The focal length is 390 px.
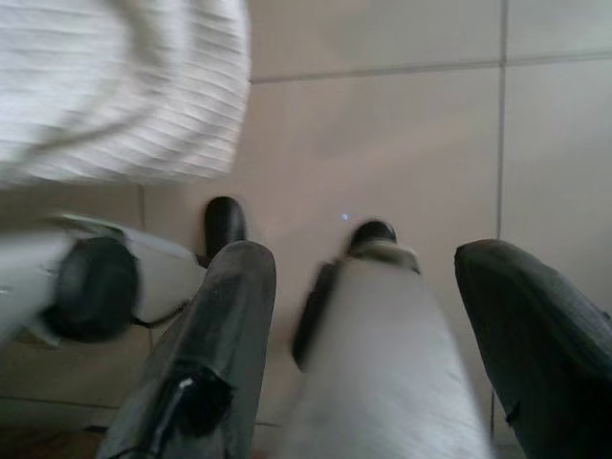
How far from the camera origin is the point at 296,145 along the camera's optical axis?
0.588m

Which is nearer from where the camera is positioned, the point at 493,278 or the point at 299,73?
the point at 493,278

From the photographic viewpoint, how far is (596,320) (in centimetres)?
6.0

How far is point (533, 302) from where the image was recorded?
2.79 inches

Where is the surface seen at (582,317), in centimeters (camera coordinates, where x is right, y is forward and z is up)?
(4.4, 6.2, -1.5)

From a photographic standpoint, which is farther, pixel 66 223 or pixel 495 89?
pixel 495 89

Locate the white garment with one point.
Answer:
(114, 86)

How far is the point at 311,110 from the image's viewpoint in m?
0.575

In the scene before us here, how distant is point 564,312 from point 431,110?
0.541m

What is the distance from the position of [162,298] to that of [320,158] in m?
0.320

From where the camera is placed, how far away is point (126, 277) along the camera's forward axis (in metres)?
0.311

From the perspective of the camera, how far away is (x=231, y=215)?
0.570 m

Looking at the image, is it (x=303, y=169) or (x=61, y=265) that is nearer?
(x=61, y=265)

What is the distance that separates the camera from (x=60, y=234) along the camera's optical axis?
0.275 m

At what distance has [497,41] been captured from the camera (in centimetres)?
52.4

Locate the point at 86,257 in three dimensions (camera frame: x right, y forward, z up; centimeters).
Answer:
(-15.8, 27.7, -2.3)

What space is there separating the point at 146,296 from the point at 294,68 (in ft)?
1.262

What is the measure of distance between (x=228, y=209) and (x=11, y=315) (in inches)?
13.55
